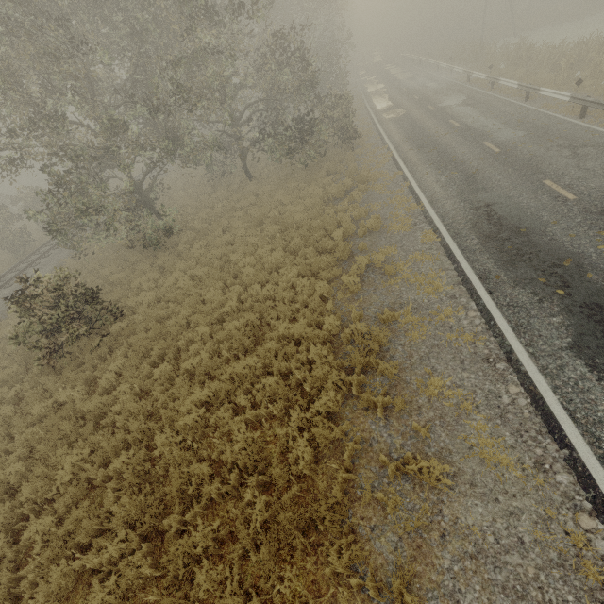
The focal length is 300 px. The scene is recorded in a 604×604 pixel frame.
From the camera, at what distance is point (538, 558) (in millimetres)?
3943

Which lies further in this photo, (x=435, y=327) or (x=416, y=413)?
(x=435, y=327)

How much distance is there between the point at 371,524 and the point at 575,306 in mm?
5927

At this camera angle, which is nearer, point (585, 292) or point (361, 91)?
point (585, 292)

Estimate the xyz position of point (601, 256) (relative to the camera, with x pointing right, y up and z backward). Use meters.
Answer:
(6.98, 1.07, -7.03)

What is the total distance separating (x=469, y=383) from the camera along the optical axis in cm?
593

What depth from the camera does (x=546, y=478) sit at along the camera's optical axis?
4516 mm

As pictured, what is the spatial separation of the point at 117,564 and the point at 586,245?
11855 millimetres

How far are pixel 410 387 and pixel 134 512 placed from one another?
229 inches

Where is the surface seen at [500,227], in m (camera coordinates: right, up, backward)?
(5.88, 2.19, -8.94)

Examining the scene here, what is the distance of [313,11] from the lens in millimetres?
26688

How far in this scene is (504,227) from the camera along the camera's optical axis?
8.88m

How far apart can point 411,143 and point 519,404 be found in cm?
1571

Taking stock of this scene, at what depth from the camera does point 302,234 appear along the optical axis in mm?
12109

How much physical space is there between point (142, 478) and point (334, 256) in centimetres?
787

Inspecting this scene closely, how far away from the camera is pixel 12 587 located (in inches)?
216

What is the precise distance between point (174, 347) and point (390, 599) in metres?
8.11

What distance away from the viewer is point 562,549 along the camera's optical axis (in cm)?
388

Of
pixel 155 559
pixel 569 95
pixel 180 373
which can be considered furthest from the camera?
pixel 569 95

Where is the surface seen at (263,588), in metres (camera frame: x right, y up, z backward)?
(-0.57, -4.24, -4.47)

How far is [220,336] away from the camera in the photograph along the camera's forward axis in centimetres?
870

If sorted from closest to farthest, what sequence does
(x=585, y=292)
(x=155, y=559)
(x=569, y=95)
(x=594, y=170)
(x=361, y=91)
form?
(x=155, y=559)
(x=585, y=292)
(x=594, y=170)
(x=569, y=95)
(x=361, y=91)

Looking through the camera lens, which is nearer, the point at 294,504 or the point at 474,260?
the point at 294,504
